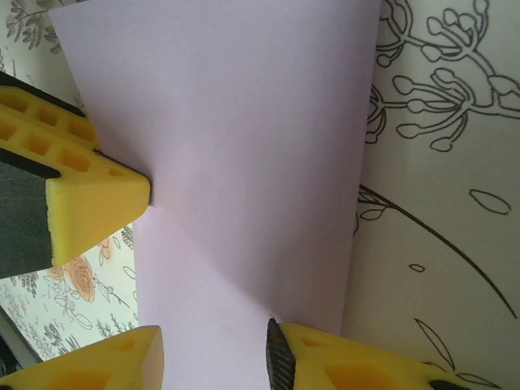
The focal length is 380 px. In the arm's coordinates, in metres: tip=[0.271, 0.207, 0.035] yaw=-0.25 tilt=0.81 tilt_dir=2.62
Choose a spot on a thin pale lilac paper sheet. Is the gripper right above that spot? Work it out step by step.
Thin pale lilac paper sheet: at (224, 76)
Spot straight below the gripper: (272, 307)
Error right in the image ≈ -0.015 m
Error up in the image ≈ 0.064 m
Image right, in the arm's axes = (cos(yaw), sin(yaw)) = (cos(-0.25), sin(-0.25)) = (0.969, -0.247)
Image up, in the arm's axes = (-sin(yaw), cos(yaw)) = (0.247, 0.969)
Move = error right × image right + error up × image up = -0.015 × (0.969, -0.247) + 0.064 × (0.247, 0.969) = (0.001, 0.066) m
Target = tip + move = (0.271, 0.207) + (0.001, 0.066) = (0.272, 0.273) m
Length of the move = √(0.001² + 0.066²) = 0.066 m
Lined up (within 0.02 m)? 0.066 ≥ 0.02, so no
